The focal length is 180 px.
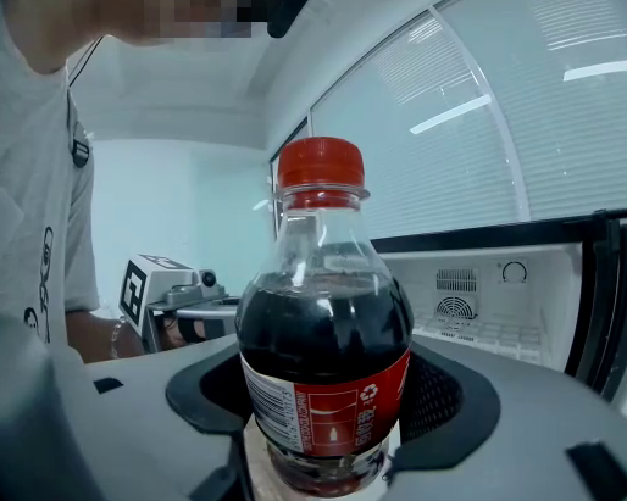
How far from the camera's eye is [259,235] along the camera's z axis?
77.81 inches

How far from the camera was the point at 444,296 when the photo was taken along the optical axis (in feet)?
1.149

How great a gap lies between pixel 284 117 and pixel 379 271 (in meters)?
2.062

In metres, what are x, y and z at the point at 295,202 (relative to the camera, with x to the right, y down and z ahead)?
(-0.007, -0.019, 0.071)

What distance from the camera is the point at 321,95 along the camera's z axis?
3.679ft

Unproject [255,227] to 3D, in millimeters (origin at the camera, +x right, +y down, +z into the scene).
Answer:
(-632, -248, 1963)

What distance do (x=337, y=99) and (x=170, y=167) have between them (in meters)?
1.805

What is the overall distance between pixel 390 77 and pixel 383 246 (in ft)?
3.319

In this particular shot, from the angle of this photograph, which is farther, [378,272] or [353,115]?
[353,115]

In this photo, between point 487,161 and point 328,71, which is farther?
point 328,71

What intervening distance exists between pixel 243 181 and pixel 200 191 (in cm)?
47.6

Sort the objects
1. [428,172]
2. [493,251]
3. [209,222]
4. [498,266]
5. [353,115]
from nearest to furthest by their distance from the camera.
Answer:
[493,251] < [498,266] < [428,172] < [353,115] < [209,222]

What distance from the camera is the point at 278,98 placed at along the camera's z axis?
1.709 metres

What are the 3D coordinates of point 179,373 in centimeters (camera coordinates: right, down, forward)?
(-5.0, 4.5, 5.4)

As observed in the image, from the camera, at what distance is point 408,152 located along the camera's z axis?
0.689 m

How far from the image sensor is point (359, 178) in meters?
0.070

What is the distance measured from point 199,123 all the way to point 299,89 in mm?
1287

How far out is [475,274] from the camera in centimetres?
29.3

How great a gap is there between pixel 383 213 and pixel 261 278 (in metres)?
0.871

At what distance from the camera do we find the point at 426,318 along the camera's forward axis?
1.286 feet

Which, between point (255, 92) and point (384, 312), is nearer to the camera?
point (384, 312)

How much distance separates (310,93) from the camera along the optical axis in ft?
4.018

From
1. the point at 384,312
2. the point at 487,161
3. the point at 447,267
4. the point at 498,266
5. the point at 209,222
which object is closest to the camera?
the point at 384,312
